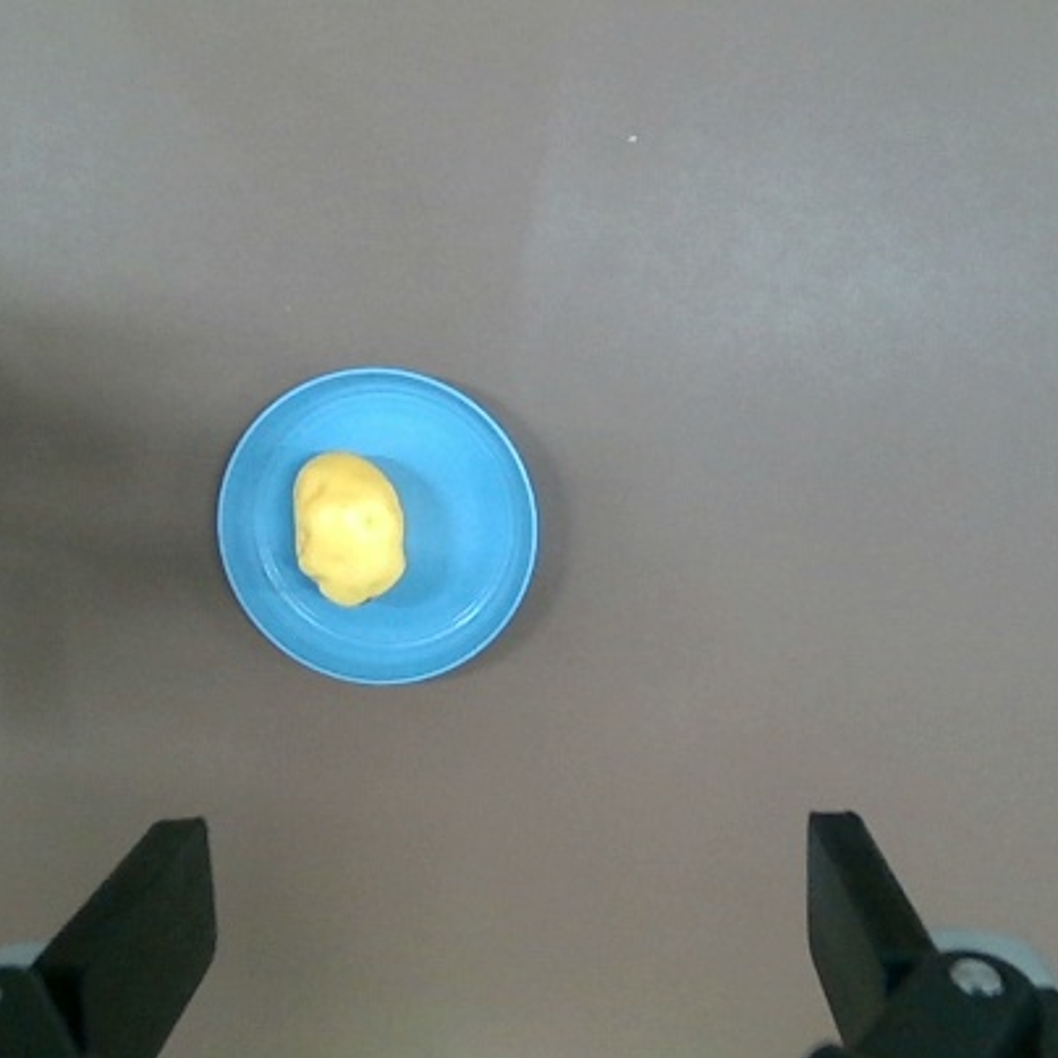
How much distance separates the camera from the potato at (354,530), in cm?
58.7 cm.
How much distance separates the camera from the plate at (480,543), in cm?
63.1 cm.
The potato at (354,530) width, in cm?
6.4 cm, roughly.
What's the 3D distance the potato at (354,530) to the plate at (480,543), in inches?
Roughly 3.2 in in a straight line.
